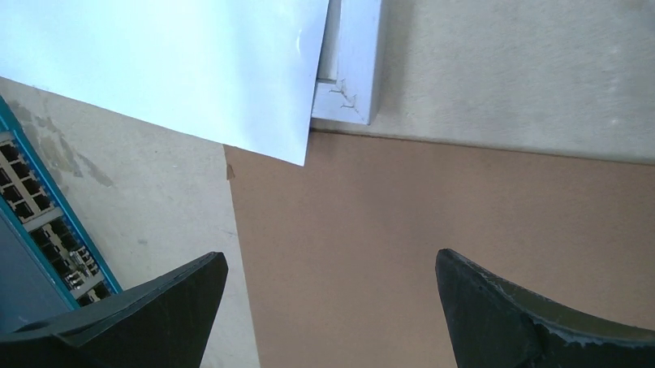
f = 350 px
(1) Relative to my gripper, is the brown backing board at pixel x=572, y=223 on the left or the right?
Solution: right
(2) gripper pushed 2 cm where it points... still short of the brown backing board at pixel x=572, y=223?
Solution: Yes.
